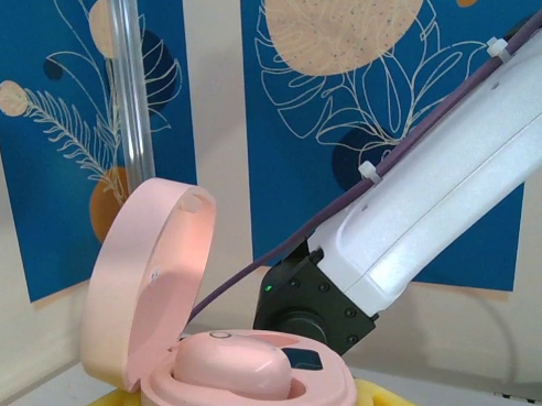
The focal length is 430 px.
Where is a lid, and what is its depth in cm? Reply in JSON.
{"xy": [169, 259], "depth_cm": 10.4}
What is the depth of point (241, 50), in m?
0.717
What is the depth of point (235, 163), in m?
0.778
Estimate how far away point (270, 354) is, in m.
0.075
